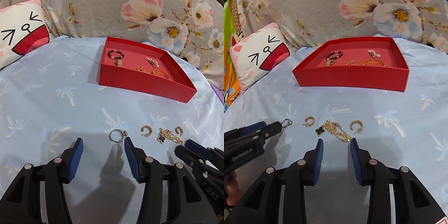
Farther one, the black clover at column 168, row 137 or the spot at pixel column 24, row 60? Answer in a sentence. Checking the black clover at column 168, row 137 against the spot at pixel column 24, row 60, the farther from the camera turns out to be the spot at pixel column 24, row 60.
Next, the distance between the black clover at column 168, row 137 and the spot at pixel column 110, row 132. In millimetres, please. Answer in a sentence. Measured point to point, the black clover at column 168, row 137 and the spot at pixel column 110, row 132 are 101 mm apart.
Can you tell how far the red tray at column 144, row 84 is from the camera? In millimetres, please. Answer in a sentence. As far as I can tell, the red tray at column 144, row 84 is 203 mm from the camera.
